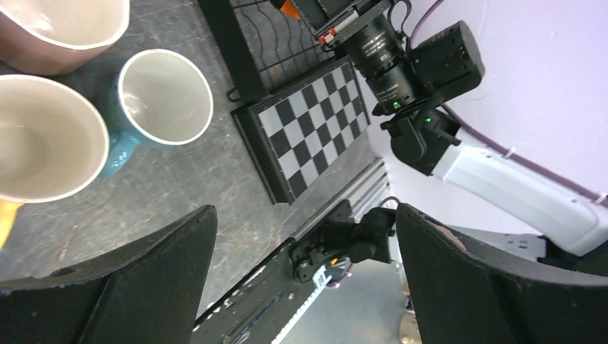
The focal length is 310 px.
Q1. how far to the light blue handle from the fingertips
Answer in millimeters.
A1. 184 millimetres

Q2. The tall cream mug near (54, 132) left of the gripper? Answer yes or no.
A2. Yes

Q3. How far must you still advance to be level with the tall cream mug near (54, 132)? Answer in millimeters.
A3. 104 millimetres

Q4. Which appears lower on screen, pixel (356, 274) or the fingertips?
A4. Pixel (356, 274)

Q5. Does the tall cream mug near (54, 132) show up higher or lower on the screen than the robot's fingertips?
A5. Higher

